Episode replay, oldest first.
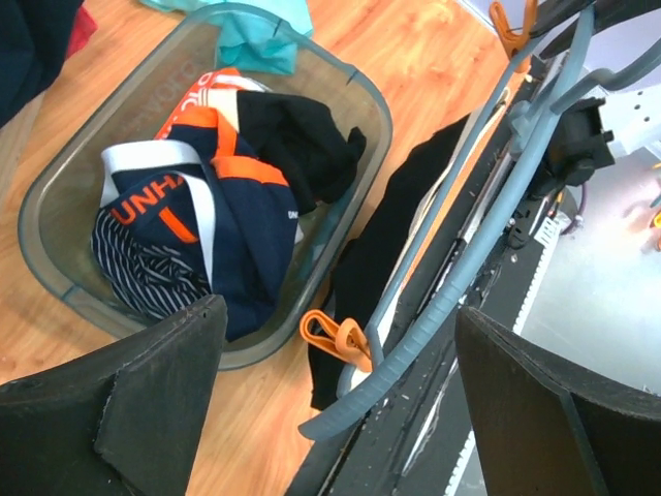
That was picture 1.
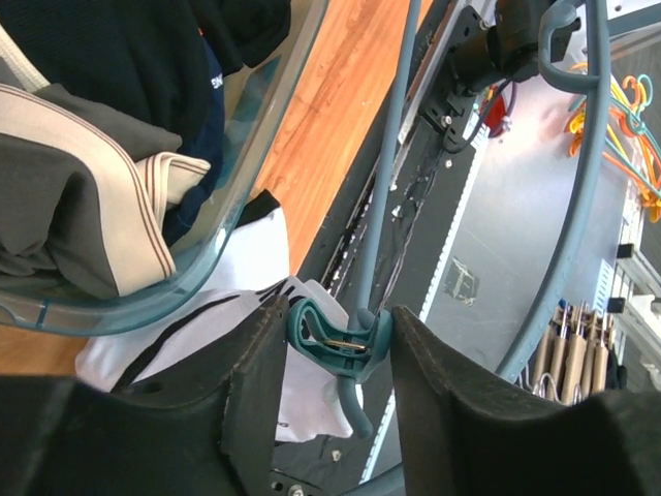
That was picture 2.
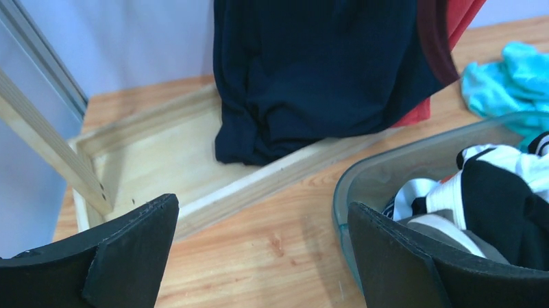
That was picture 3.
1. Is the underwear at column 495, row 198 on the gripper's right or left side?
From what I can see, right.
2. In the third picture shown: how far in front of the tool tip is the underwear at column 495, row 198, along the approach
Looks like 0.085 m.
